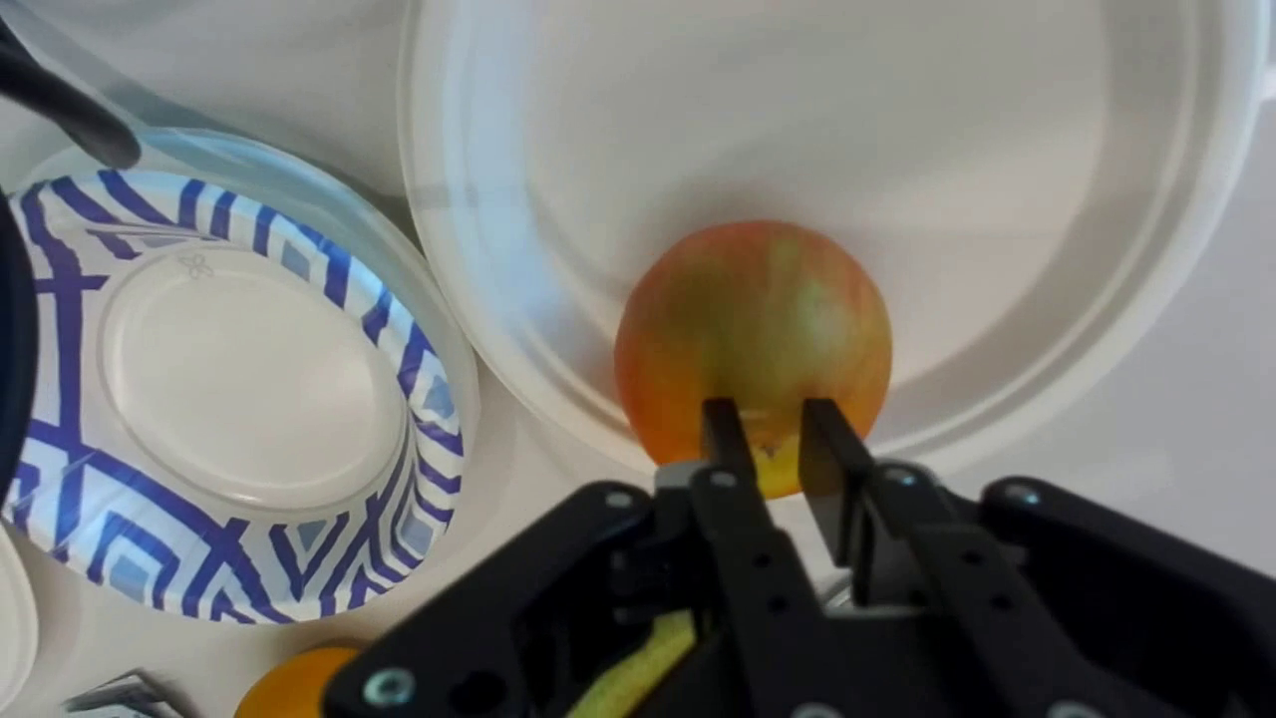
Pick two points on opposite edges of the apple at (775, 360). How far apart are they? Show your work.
Physical size: about 7.0 cm
Opposite edges: (624, 313), (885, 394)
Size in the image = sqrt((885 - 624)^2 + (394 - 313)^2) = 273 px
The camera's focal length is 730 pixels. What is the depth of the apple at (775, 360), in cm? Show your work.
Depth = focal length * physical size / size in the image = 730 * 7.0 / 273 = 18.7 cm
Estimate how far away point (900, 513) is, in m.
0.118
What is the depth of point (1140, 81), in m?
0.199
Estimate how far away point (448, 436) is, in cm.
21.7
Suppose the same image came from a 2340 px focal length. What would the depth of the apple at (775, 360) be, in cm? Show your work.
Depth = focal length * physical size / size in the image = 2340 * 7.0 / 273 = 60.0 cm
